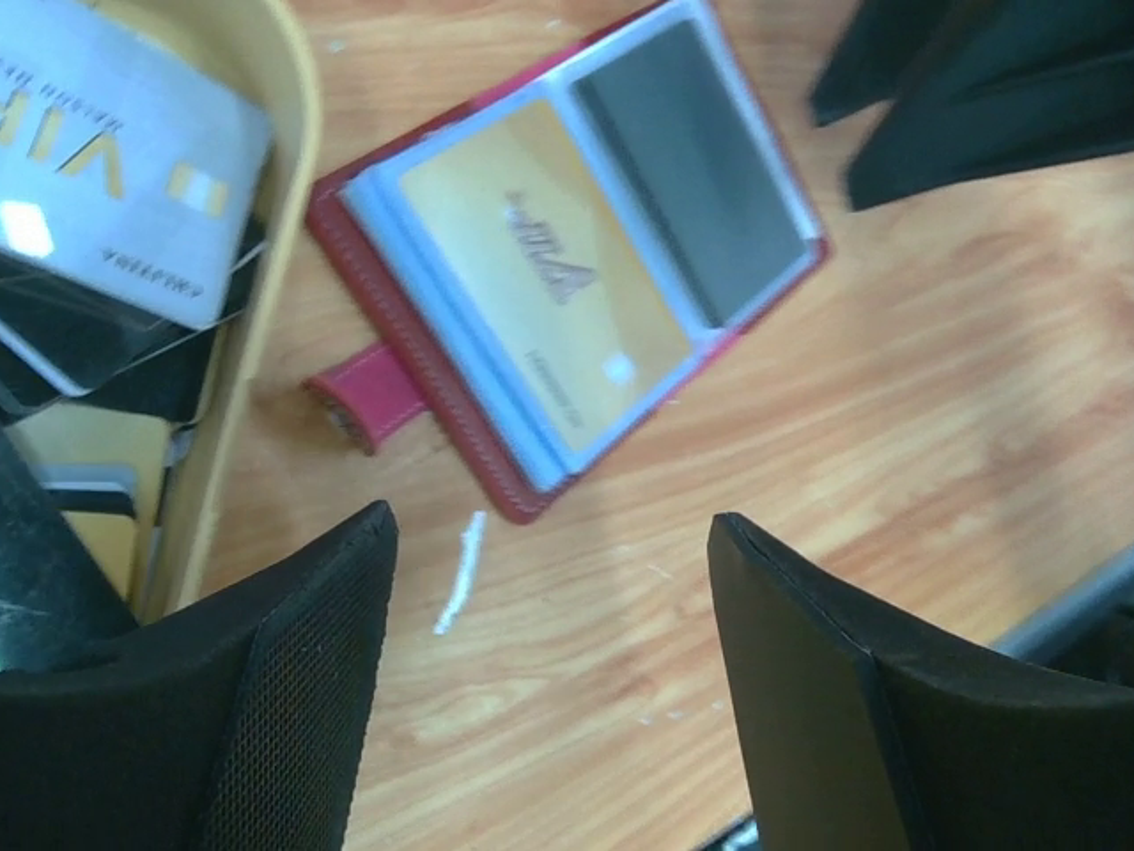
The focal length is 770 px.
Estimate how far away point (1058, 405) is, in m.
0.36
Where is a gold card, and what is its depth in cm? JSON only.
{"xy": [544, 268], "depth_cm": 20.8}
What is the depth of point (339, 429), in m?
0.19
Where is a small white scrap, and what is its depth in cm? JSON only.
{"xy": [465, 571], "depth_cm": 20.6}
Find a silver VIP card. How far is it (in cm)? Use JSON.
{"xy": [23, 142], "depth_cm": 13.5}
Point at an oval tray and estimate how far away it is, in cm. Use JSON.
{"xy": [270, 273], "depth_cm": 14.6}
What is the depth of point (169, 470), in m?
0.16
